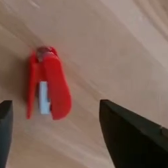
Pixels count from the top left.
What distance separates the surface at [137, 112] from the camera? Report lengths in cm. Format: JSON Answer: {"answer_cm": 16.6}
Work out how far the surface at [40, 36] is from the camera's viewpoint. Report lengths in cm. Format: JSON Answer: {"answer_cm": 11.8}
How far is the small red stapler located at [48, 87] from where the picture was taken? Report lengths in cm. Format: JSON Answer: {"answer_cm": 12.3}
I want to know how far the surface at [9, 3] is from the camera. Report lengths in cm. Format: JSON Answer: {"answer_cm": 10.4}
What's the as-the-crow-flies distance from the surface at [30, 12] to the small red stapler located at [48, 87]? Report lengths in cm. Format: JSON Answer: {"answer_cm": 4.3}
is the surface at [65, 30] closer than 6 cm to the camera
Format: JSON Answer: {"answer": false}
